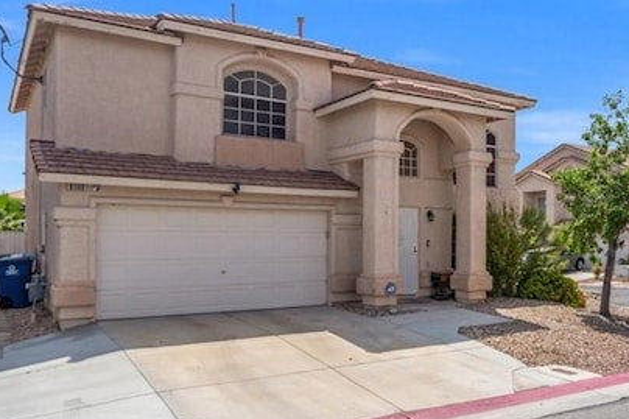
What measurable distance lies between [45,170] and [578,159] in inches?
1215

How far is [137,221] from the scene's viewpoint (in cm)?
1242

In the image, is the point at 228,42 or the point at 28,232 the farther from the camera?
the point at 28,232

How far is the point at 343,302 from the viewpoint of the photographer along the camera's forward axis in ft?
46.7

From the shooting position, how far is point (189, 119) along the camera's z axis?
1364 centimetres

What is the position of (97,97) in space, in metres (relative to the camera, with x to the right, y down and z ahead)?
(-4.32, -2.24, 12.99)

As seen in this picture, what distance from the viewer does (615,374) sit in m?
9.09

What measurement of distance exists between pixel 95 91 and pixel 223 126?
270 cm

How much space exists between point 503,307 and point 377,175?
13.9ft

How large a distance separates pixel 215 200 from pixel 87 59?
12.2 feet

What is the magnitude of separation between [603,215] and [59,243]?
35.1 feet

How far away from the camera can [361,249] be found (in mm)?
14369

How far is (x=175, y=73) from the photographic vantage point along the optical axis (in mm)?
13600

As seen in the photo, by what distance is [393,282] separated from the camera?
1338 centimetres

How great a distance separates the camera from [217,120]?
14.0 metres

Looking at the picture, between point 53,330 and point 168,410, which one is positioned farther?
point 53,330

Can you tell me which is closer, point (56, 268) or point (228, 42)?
point (56, 268)

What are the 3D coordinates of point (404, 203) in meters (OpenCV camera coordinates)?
(2.29, -0.16, 15.72)

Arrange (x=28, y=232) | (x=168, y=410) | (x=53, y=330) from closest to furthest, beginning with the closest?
(x=168, y=410) < (x=53, y=330) < (x=28, y=232)

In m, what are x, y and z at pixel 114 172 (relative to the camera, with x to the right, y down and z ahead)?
(-3.64, -0.67, 11.78)

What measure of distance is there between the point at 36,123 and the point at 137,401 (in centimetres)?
1198

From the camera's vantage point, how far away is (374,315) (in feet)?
42.0

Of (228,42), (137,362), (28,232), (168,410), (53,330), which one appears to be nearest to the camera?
(168,410)
